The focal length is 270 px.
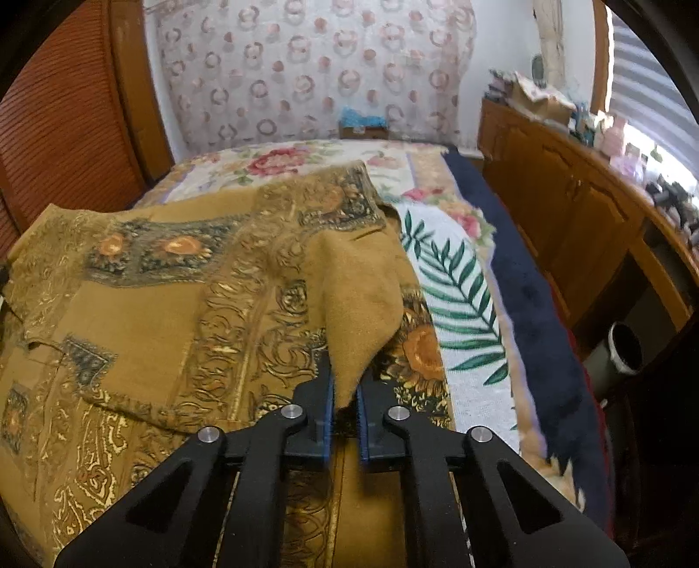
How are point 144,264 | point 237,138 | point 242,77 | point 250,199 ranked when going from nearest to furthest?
point 144,264
point 250,199
point 242,77
point 237,138

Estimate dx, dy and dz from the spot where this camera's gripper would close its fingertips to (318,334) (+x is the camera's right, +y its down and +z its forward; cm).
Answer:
(-1.4, -1.4, 1.0)

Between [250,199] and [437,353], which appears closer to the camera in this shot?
[437,353]

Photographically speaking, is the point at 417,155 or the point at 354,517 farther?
the point at 417,155

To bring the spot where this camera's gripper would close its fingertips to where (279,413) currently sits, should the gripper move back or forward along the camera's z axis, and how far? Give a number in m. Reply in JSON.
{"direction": "back", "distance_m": 0.052}

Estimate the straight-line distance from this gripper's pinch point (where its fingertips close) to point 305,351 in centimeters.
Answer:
2.1

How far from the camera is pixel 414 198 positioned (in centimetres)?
76.7

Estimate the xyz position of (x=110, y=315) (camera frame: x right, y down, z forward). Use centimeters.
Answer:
(-18.2, 2.0, 15.2)

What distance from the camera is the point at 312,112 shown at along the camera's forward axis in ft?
5.272

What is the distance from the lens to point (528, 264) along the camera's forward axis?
1.815 feet

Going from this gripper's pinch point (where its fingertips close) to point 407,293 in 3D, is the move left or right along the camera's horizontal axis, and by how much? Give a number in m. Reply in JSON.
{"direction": "right", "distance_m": 0.033}

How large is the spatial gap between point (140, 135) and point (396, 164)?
1.824 meters

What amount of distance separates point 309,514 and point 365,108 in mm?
2020

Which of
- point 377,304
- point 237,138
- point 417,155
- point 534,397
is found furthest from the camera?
point 237,138

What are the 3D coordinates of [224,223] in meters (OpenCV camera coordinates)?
(-0.099, -0.056, 0.207)

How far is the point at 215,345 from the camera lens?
5.43 inches

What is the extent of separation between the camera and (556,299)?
3.147ft

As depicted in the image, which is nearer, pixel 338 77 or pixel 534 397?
pixel 534 397

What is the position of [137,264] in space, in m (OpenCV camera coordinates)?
(-0.178, -0.022, 0.184)

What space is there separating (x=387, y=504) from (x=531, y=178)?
1546 millimetres

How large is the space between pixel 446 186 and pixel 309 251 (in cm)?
83.0

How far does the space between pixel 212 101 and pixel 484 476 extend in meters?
2.294

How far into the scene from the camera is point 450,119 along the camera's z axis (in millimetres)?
1533

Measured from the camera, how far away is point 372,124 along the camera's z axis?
4.985 ft

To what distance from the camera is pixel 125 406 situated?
0.107 metres

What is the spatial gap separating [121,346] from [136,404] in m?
0.050

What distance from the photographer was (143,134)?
4.369 ft
